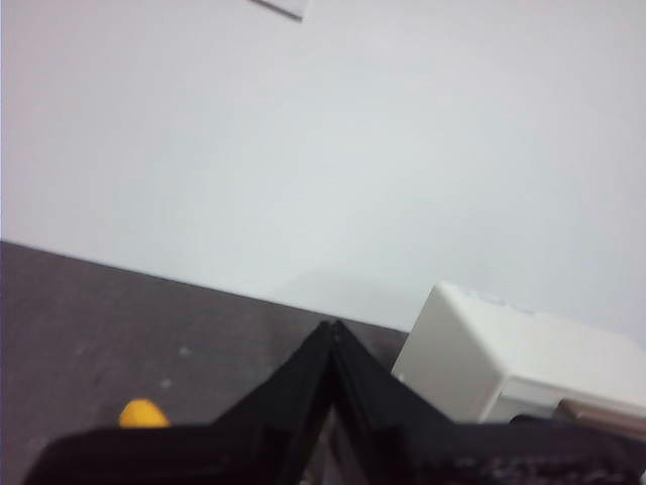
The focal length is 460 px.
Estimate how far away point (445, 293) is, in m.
0.616
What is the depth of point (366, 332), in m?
0.887
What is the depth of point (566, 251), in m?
0.921
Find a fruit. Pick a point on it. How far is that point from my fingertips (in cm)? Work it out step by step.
Where the fingertips would meet: pixel (334, 353), depth ≈ 12.3 cm
Fruit: pixel (143, 413), depth ≈ 46.5 cm
Ahead = object depth - fingertip depth = 46.5 - 12.3 = 34.2 cm
Right of the fingertips ≈ -18.9 cm
Down from the fingertips ≈ 14.3 cm
Total distance = √(ahead² + right² + down²) = √(34.2² + (-18.9)² + 14.3²) = 41.6 cm
